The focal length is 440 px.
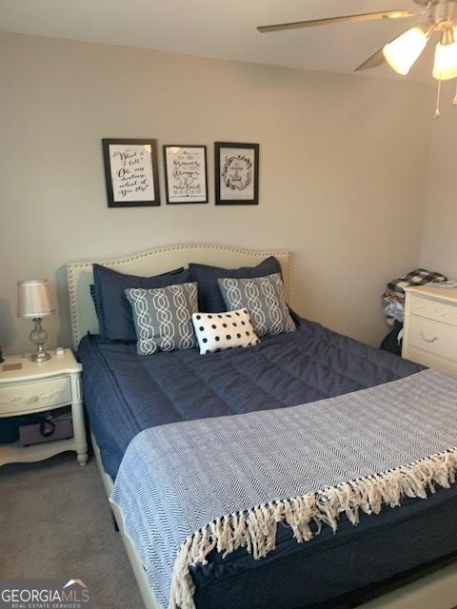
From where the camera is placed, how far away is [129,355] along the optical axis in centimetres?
236

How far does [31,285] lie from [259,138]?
1.79 metres

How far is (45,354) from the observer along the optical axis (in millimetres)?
2482

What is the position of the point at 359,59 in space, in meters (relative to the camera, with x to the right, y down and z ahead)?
(0.86, -1.61, 2.88)

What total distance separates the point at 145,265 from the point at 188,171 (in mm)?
685

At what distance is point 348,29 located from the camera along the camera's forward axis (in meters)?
2.40

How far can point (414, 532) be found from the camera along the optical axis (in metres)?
1.28

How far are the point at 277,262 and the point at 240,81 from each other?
1218mm

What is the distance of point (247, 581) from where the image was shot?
1076 mm

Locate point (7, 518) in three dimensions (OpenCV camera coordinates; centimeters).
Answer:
(-103, 100, 205)

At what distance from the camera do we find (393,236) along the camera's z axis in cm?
367

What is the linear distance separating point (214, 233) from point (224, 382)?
1.36 meters

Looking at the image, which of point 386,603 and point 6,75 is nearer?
point 386,603

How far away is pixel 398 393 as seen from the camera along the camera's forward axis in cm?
180

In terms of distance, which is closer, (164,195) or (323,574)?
(323,574)

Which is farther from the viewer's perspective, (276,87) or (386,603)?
(276,87)

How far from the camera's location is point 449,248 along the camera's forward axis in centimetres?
354

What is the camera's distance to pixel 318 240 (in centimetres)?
339

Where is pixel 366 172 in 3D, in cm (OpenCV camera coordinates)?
(107, -103, 342)

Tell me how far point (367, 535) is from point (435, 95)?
11.5ft

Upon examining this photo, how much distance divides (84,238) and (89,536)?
1644 mm

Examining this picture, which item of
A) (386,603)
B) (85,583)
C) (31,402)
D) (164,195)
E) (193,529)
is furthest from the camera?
(164,195)

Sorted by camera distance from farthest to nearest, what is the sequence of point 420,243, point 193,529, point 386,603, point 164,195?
point 420,243 → point 164,195 → point 386,603 → point 193,529
